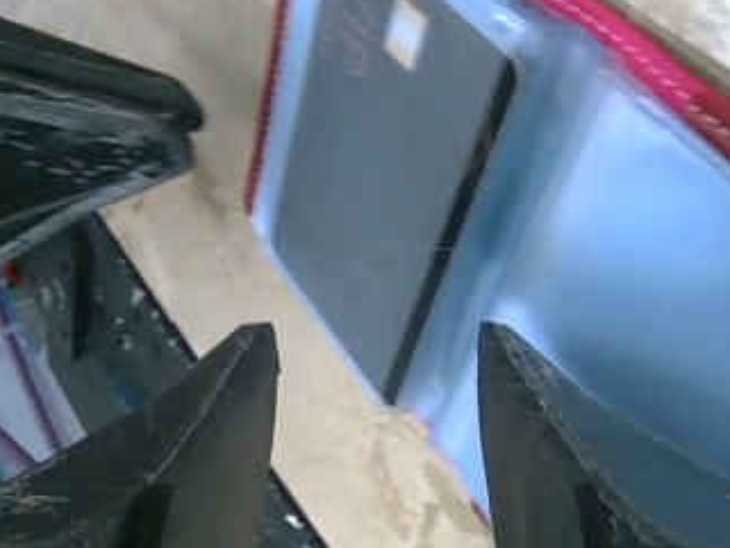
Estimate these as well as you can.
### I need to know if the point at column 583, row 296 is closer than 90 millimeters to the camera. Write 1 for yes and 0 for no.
0

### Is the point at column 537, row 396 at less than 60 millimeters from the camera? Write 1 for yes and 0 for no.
0

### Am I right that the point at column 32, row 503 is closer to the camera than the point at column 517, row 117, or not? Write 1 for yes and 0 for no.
1

